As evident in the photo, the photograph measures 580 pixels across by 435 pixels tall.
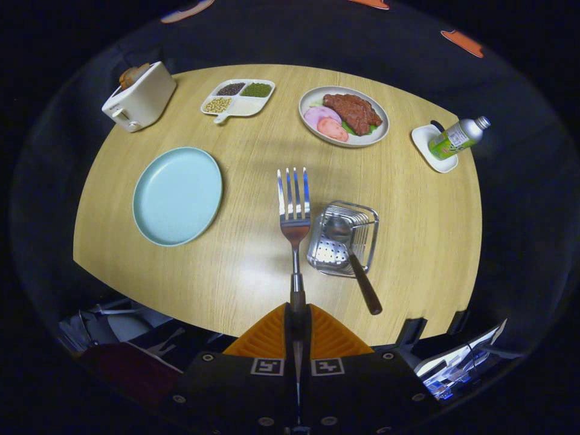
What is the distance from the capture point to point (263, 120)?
0.381m

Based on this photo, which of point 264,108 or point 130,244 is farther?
point 264,108

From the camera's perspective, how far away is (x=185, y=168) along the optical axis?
34.3cm

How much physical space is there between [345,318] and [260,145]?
40.3cm

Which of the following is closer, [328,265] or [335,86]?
[328,265]

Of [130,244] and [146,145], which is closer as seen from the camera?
[130,244]

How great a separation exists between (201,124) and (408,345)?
72.5cm

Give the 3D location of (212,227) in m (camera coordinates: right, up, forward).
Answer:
(-0.137, -0.019, 0.330)

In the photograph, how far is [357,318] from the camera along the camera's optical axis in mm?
298

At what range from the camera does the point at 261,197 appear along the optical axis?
342 millimetres

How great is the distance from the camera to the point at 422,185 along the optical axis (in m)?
0.356

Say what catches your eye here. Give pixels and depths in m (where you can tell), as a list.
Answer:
- light blue plate (177,196): 0.333 m
- fork (294,211)
- small white tray (423,140): 0.365 m
- wire cutlery holder (343,238)
- round light-wood table (245,284): 0.313 m
- cream toaster (139,97)

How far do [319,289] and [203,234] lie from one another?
0.757 ft

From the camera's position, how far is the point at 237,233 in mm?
328

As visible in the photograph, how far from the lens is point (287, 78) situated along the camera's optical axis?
0.418 meters

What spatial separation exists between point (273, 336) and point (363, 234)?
26.7 centimetres

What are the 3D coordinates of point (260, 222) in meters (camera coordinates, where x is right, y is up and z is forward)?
(-0.051, -0.010, 0.332)

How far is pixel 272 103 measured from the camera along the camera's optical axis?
394 mm
